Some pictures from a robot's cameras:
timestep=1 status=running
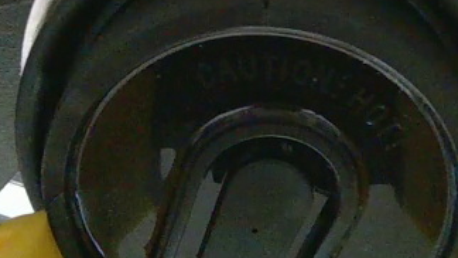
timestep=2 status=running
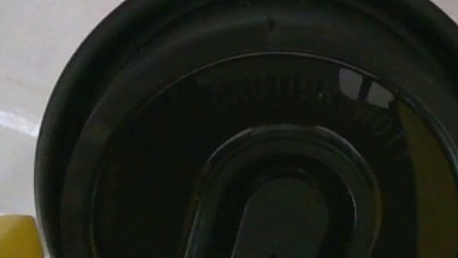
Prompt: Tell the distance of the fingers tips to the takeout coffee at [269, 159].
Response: 1.7 centimeters

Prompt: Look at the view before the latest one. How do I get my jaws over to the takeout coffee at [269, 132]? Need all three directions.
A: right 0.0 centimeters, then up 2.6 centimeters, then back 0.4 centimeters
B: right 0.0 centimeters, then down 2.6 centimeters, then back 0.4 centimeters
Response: A

